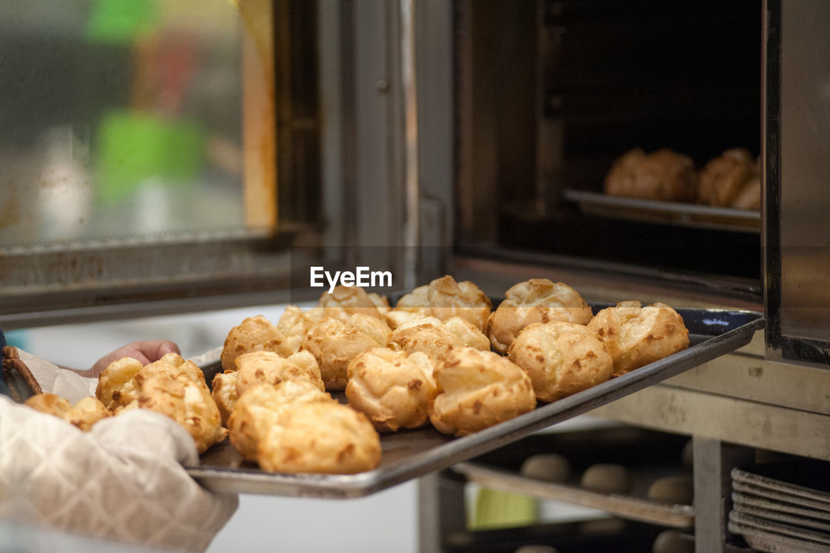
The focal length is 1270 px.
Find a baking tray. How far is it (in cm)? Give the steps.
Position in the image: (448, 448)
Endpoints: (203, 485), (759, 327)
Apparent size = √((759 − 203)² + (485 − 327)²) = 578 px
Physical size ≈ 42.0 cm
Depth = focal length × physical size / apparent size = 1270 × 42.0 / 578 = 92.3 cm
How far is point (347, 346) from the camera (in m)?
1.074
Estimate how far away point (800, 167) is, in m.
1.160
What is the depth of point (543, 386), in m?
1.021
